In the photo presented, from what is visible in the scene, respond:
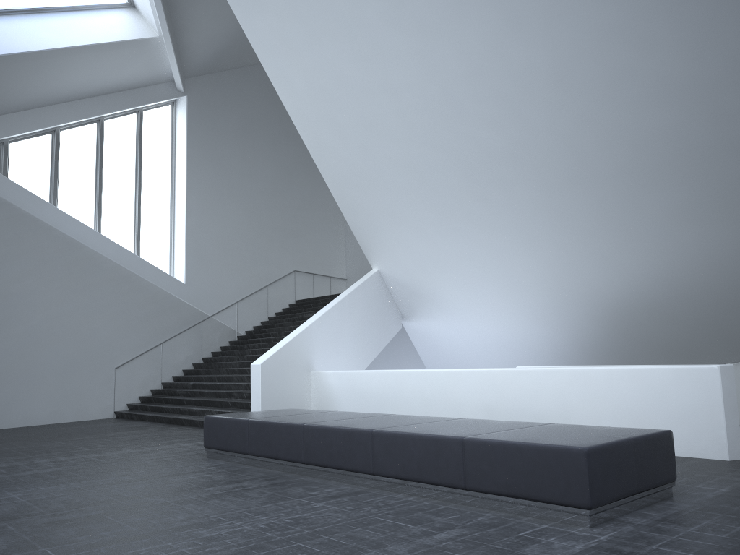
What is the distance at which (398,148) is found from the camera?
1236 cm

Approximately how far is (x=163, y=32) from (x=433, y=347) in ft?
37.0

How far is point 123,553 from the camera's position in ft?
14.1

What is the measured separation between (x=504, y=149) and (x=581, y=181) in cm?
136

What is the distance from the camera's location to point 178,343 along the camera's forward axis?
18.6 metres

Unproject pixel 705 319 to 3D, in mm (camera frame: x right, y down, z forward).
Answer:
(5652, 712, 10791)

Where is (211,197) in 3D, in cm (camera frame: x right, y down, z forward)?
(-502, -253, 2028)

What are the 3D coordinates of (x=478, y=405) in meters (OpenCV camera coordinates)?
(1.70, 2.02, 10.08)

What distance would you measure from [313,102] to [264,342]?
8.32m

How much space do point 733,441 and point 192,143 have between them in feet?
55.3

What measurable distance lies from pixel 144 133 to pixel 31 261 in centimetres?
569

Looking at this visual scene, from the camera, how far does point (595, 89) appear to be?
859 centimetres

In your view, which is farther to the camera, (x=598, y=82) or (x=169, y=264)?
(x=169, y=264)

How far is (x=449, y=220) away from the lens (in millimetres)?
13221

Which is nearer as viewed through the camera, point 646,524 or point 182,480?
point 646,524

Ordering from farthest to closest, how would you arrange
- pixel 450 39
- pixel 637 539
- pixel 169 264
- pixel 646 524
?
pixel 169 264, pixel 450 39, pixel 646 524, pixel 637 539

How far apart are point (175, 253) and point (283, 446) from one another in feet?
43.3

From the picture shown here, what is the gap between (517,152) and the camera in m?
10.4

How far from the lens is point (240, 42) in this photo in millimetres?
20318

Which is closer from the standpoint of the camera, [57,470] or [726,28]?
[726,28]

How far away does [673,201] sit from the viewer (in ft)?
30.3

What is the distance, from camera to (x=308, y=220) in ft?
80.4

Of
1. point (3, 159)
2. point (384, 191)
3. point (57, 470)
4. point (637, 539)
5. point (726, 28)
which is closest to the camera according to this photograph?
point (637, 539)
